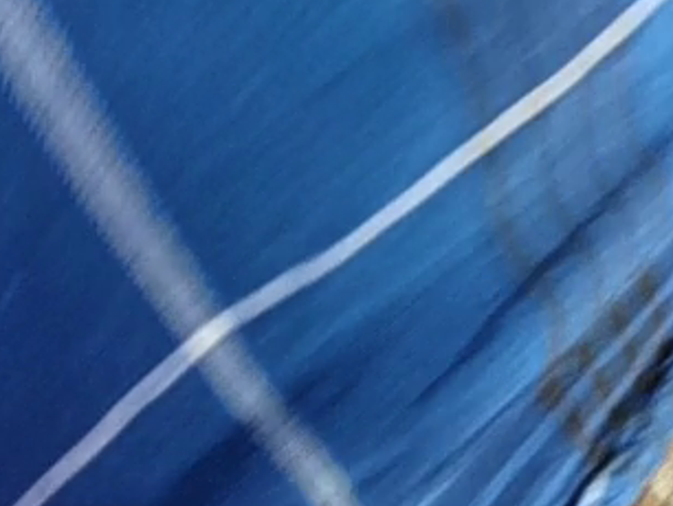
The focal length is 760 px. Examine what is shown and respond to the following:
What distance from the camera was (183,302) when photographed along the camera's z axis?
7.7 centimetres

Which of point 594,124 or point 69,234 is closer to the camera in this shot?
point 69,234

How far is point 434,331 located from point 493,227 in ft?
0.052

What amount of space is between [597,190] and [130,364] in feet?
0.236

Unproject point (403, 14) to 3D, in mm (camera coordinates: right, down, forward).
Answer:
(7, -26, 80)

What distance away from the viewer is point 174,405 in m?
0.080

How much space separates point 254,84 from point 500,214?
41mm

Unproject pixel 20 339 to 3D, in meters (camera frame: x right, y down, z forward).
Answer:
(-0.030, 0.009, 0.069)

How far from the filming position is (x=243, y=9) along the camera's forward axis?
0.069 m

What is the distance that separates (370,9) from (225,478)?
0.056 metres

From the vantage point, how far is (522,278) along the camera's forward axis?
0.105m

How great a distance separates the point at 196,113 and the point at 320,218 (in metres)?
0.019

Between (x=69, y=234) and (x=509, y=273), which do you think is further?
(x=509, y=273)

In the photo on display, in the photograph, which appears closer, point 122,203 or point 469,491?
point 122,203

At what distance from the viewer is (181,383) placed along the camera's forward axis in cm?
8.0

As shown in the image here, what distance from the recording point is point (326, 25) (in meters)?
0.075

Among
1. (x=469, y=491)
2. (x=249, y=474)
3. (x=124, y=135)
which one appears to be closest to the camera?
(x=124, y=135)

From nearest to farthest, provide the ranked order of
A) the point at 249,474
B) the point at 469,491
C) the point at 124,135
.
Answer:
the point at 124,135 → the point at 249,474 → the point at 469,491

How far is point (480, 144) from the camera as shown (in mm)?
92

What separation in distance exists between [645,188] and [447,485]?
57 millimetres

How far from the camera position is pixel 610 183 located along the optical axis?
110 mm

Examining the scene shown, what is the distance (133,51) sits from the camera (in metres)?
0.065

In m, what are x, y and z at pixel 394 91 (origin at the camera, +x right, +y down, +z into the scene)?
(0.006, -0.018, 0.082)
